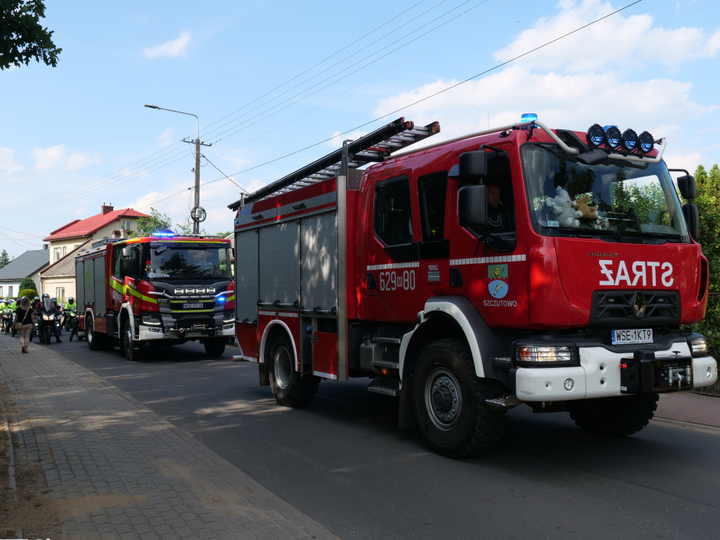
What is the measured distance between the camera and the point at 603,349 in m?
5.35

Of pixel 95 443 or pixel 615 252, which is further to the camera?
pixel 95 443

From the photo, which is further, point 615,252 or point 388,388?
point 388,388

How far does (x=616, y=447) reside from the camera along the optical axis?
6479 mm

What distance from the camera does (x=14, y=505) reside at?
4766 millimetres

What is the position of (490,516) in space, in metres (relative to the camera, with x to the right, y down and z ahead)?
(0.92, 1.74, 4.59)

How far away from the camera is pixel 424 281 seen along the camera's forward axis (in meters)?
6.56

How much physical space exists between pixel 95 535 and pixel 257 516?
107 cm

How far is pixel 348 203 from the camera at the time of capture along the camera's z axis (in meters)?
7.66

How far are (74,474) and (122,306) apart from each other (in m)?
11.1

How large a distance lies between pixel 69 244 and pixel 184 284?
2596 inches

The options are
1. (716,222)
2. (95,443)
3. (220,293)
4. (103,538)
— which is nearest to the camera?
(103,538)

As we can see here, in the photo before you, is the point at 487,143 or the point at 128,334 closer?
the point at 487,143

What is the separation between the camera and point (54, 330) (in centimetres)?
2361

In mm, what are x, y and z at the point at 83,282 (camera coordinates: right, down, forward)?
(-8807, 402, 20726)

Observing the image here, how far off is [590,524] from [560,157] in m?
3.02

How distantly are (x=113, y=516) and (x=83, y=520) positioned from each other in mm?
198

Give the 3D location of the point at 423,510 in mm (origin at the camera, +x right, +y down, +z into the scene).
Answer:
(465, 1762, 4755)

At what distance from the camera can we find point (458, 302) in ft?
19.7

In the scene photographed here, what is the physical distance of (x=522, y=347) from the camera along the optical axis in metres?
5.29

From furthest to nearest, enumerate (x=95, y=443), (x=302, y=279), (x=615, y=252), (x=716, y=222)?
(x=716, y=222), (x=302, y=279), (x=95, y=443), (x=615, y=252)

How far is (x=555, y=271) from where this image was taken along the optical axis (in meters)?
5.26

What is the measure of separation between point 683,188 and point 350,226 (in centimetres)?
352
